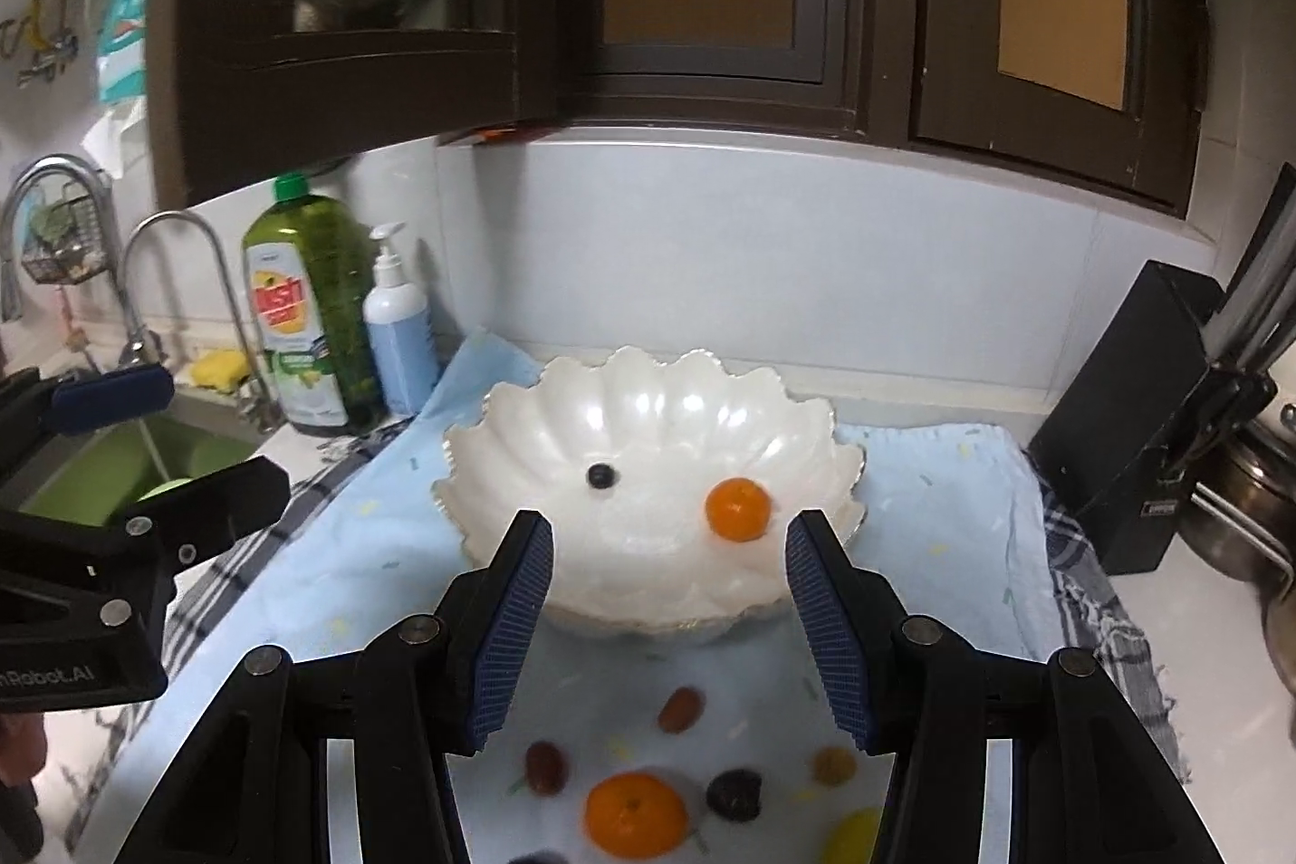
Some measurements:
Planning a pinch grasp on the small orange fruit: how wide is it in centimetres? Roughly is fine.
about 5 centimeters
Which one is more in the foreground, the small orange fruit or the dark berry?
the small orange fruit
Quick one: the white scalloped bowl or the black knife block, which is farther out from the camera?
the white scalloped bowl
